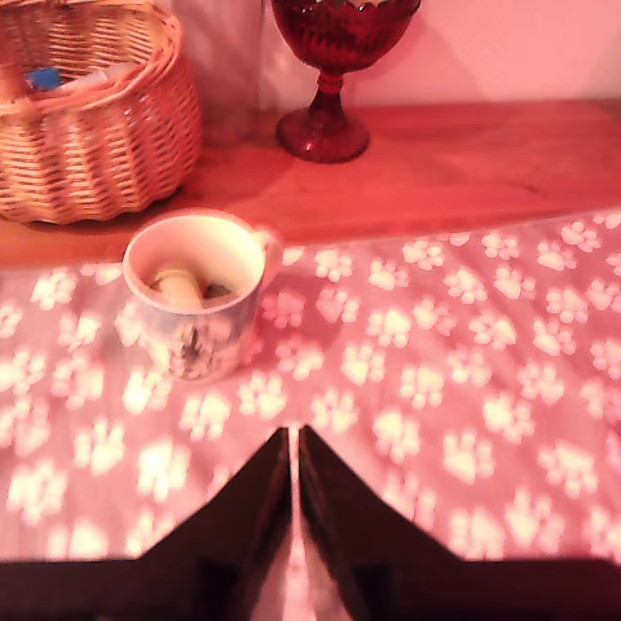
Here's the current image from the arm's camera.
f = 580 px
The cup would fall on which page of a book spread, left or right, if the image is printed mirrored? -> right
Would the cup be cut away before the middle if you cropped the photo bit by bit from its left side? -> yes
